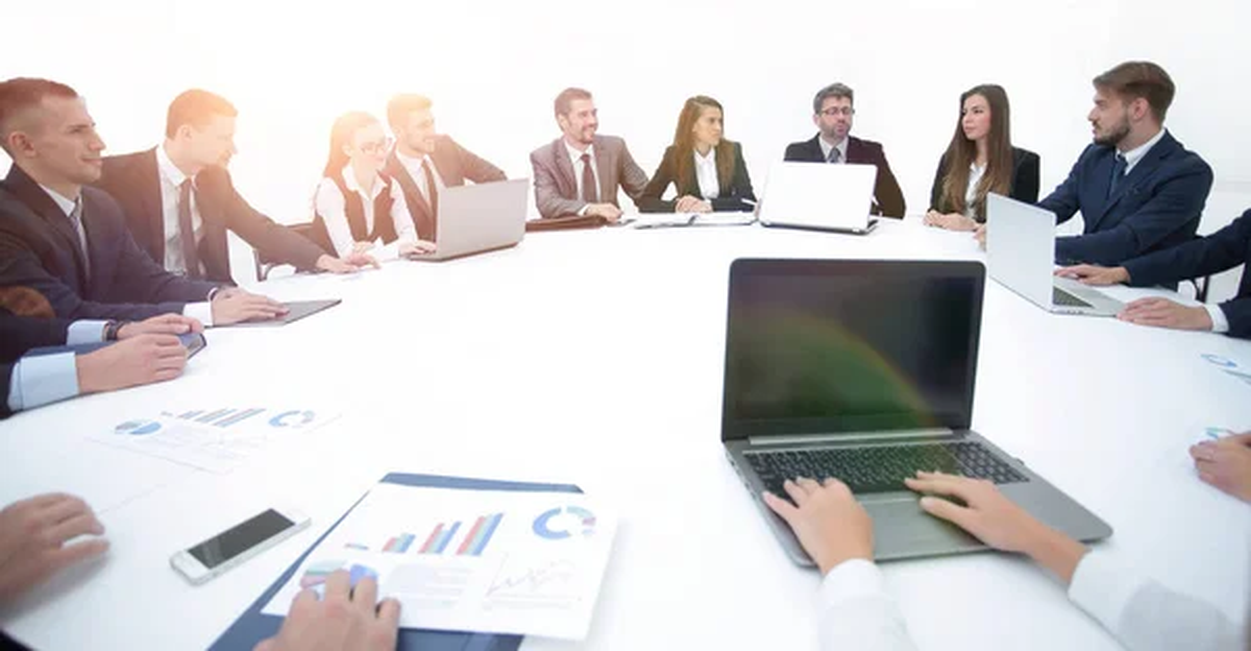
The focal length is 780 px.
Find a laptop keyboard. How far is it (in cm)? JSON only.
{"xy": [880, 466], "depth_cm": 83.7}
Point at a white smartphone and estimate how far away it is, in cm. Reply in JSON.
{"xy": [238, 543], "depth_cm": 76.2}
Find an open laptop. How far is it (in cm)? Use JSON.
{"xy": [868, 393], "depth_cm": 90.8}
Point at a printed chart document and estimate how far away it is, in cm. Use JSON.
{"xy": [470, 560], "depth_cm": 71.8}
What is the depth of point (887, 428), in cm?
91.0
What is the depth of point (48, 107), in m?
1.346
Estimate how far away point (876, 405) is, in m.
0.911
